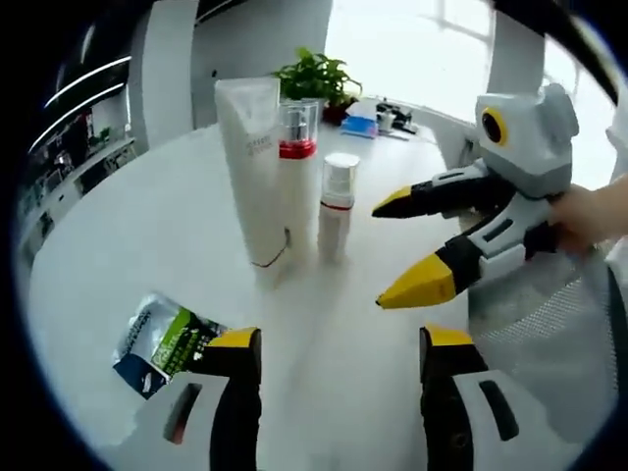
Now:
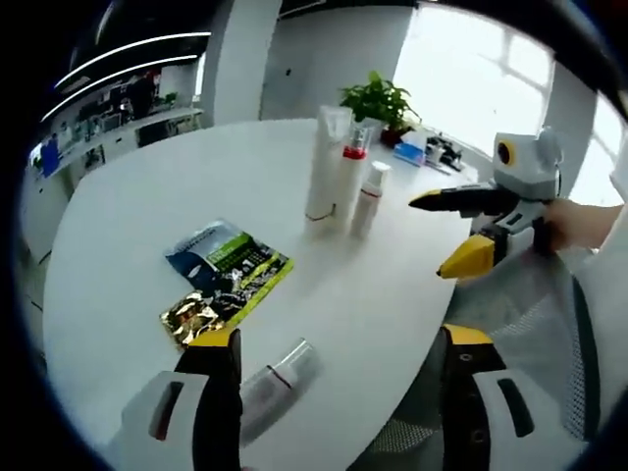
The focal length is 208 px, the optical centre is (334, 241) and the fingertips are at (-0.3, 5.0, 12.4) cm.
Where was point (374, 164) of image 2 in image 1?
[331, 159]
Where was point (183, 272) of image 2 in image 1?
[137, 386]
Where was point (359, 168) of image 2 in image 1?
[310, 170]
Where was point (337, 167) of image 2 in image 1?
[274, 178]
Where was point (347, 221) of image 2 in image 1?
[311, 246]
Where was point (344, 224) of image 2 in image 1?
[308, 251]
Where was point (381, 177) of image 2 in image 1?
[349, 177]
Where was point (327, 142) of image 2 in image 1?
[245, 144]
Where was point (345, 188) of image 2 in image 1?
[296, 205]
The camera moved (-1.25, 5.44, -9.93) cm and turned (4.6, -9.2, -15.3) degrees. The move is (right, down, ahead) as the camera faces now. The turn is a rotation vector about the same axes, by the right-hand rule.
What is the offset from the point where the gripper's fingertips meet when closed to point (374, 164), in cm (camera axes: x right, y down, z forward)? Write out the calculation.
Same point in image 1: (331, 159)
Lens distortion: too large to triangulate
Depth by eye ≈ 26.4 cm
Right of the camera ≈ 5.3 cm
Down from the camera ≈ -10.5 cm
From the fingertips = (right, down, depth) − fingertips = (5.3, -10.5, 26.4) − (-0.3, 5.0, 12.4) = (5.6, -15.5, 14.0) cm
Would the fingertips close on that exact spot? no
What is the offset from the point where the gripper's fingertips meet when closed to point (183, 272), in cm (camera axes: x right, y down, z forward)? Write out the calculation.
Same point in image 1: (137, 386)
Lens distortion: too large to triangulate
Depth by eye ≈ 20.7 cm
Right of the camera ≈ -19.0 cm
Down from the camera ≈ 3.8 cm
From the fingertips = (right, down, depth) − fingertips = (-19.0, 3.8, 20.7) − (-0.3, 5.0, 12.4) = (-18.7, -1.2, 8.3) cm
Would the fingertips close on that exact spot? no
